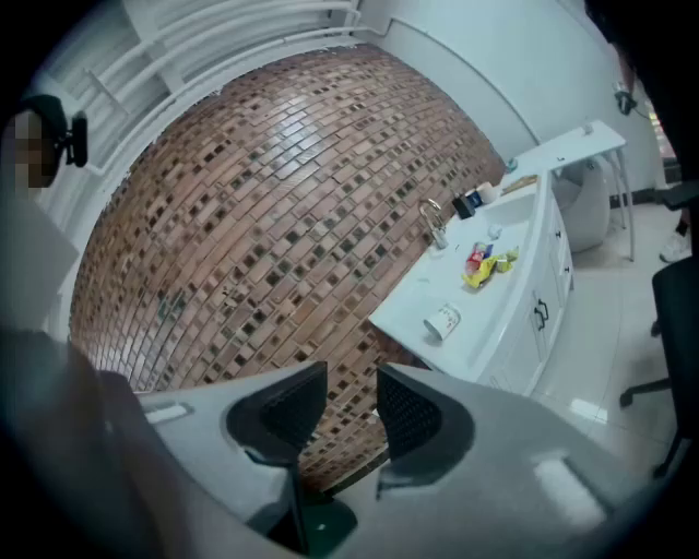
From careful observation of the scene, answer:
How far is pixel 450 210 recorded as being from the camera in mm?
821

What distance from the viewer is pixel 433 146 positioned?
0.80m

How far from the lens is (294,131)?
0.61 m

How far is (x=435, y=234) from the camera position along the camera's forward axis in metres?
0.71

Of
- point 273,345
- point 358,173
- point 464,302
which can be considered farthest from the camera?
point 358,173

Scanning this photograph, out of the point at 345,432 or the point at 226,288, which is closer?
the point at 226,288

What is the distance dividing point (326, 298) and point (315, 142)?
730 millimetres

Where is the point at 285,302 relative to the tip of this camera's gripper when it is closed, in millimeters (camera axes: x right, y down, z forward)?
(-253, 42, 522)

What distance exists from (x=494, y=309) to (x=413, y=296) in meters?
0.31

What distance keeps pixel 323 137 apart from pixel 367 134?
23.4 cm

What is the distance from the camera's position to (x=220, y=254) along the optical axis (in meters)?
0.56

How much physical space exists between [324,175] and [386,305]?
636 mm

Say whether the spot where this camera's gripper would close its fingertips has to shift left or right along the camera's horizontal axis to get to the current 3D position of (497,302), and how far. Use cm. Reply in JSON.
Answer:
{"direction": "right", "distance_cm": 49.8}

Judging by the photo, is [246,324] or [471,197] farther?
[471,197]

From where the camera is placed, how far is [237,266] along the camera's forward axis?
58.0 centimetres

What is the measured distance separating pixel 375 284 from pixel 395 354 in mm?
364

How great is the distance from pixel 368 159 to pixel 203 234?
32.21 inches

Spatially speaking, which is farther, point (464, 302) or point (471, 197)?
point (471, 197)

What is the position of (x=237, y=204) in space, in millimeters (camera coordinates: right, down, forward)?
(-469, -310, 572)

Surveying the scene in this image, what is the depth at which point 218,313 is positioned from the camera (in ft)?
1.84

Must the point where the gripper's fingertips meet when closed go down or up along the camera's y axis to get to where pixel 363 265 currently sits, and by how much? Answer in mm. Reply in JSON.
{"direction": "up", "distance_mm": 110}

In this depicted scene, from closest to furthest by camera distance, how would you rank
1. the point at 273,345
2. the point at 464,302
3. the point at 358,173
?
the point at 464,302
the point at 273,345
the point at 358,173

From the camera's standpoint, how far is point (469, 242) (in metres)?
0.68

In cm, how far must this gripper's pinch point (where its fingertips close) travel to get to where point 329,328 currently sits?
59.2

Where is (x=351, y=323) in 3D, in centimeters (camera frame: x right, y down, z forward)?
(0.1, 19.2, 69.5)

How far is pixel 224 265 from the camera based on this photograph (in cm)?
56.7

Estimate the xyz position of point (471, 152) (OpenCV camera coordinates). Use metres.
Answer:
(0.907, -0.957, 0.891)
